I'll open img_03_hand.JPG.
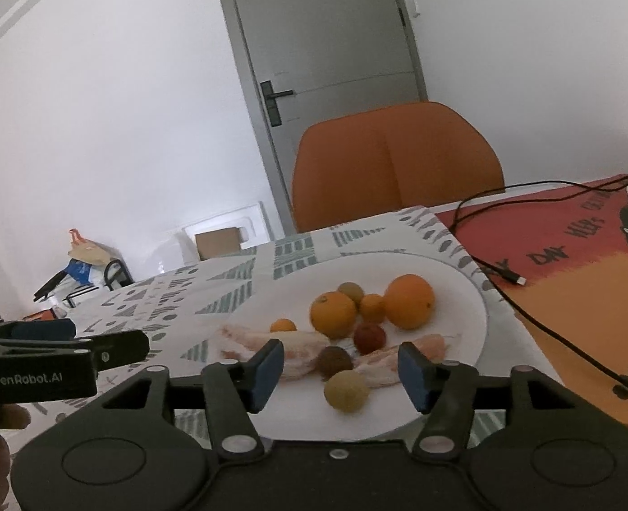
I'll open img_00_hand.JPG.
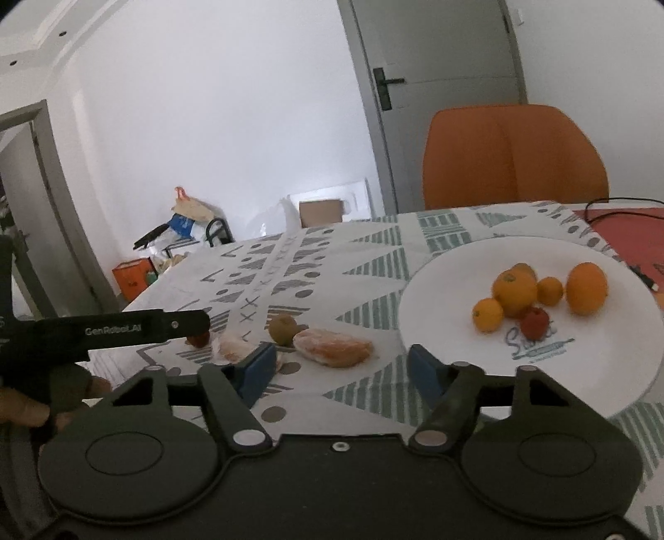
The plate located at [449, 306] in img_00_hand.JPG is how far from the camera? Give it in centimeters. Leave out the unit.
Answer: 23.1
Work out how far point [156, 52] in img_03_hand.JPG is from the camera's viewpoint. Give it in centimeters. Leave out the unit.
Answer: 135.6
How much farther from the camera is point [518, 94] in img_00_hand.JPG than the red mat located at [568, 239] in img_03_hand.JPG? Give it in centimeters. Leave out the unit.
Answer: 90.7
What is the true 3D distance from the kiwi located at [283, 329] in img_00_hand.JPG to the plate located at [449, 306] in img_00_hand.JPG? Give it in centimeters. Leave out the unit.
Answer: 13.8
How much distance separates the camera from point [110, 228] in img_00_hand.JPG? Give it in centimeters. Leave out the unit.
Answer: 205.4
